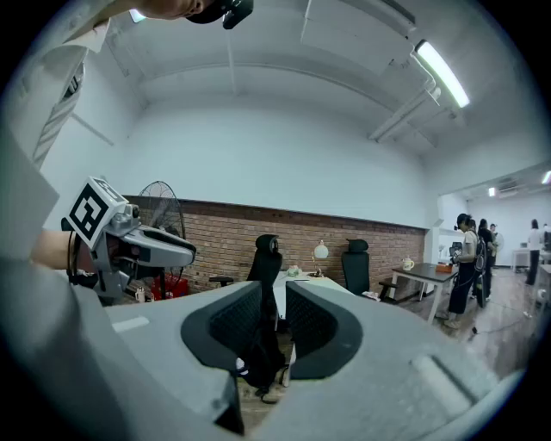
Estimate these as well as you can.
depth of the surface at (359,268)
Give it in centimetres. 129.6 centimetres.
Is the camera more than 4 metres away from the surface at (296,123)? No.
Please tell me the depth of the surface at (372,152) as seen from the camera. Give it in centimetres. 156.4 centimetres.
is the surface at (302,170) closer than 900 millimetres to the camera No.
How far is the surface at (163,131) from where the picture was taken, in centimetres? 128.4 centimetres.
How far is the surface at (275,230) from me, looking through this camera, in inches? 57.2 inches.
